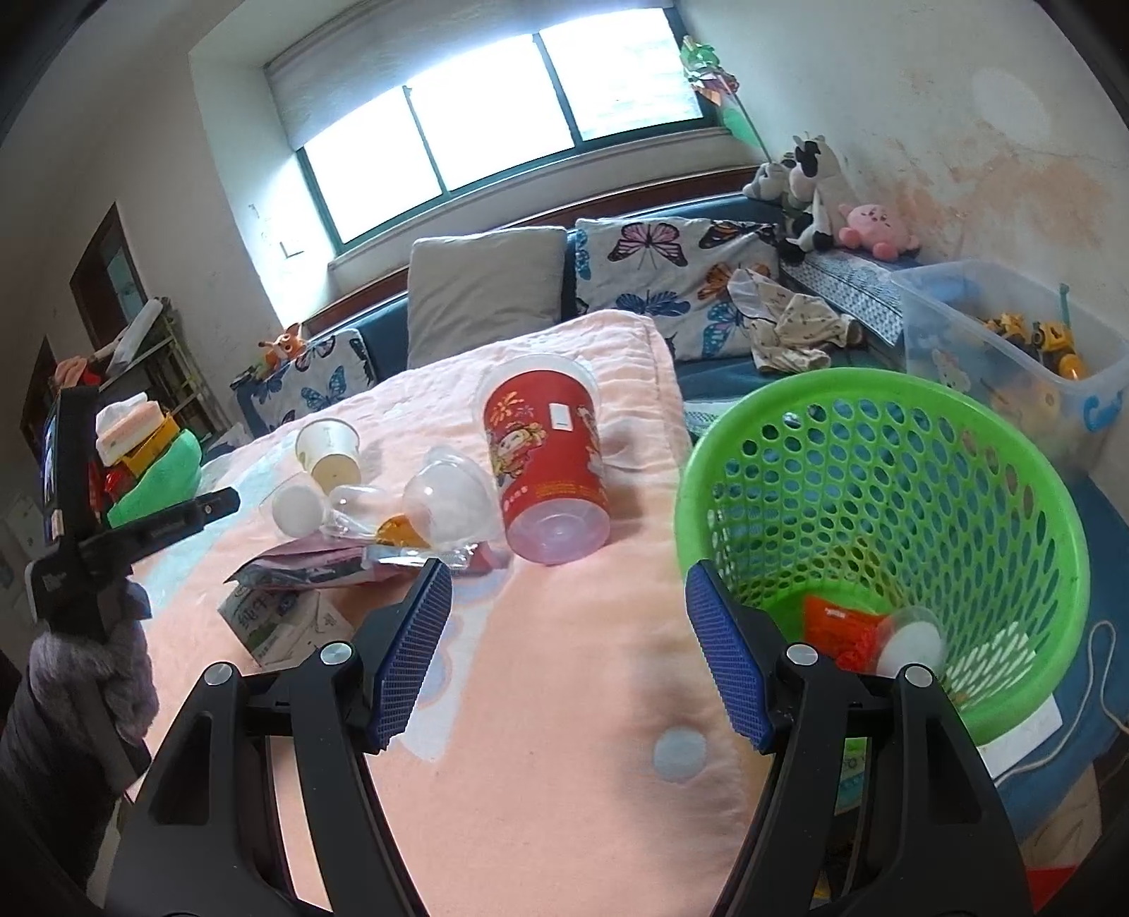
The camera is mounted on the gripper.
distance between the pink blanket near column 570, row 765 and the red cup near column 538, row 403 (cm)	19.4
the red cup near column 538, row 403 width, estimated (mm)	61
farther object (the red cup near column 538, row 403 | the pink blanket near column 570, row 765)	red cup
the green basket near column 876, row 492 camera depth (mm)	303
